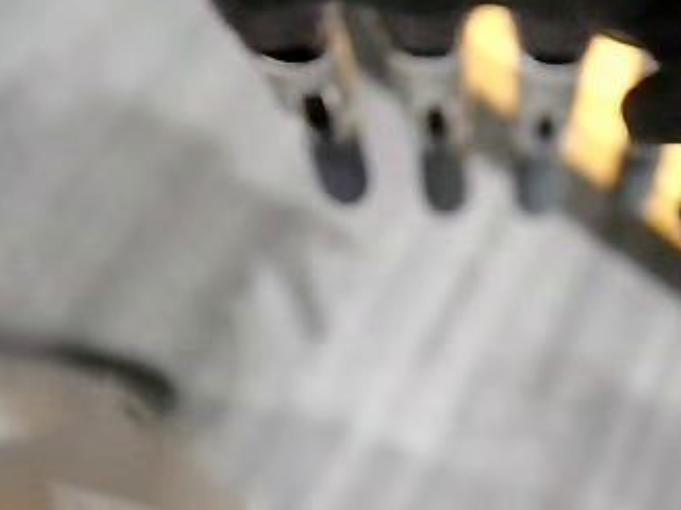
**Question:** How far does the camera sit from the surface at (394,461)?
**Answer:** About 0.559 metres from the camera.

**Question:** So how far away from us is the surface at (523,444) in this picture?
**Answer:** The surface at (523,444) sits about 0.593 metres away.

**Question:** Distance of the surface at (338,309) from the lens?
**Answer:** The camera is 0.571 metres from the surface at (338,309).

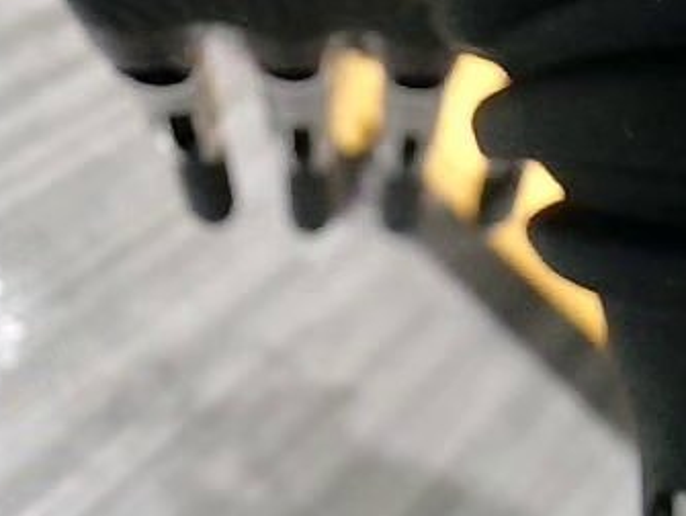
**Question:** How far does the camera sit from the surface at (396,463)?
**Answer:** About 0.542 metres from the camera.

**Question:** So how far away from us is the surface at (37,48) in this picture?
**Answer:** The surface at (37,48) sits about 0.716 metres away.

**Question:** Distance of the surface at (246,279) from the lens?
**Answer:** The camera is 0.612 metres from the surface at (246,279).

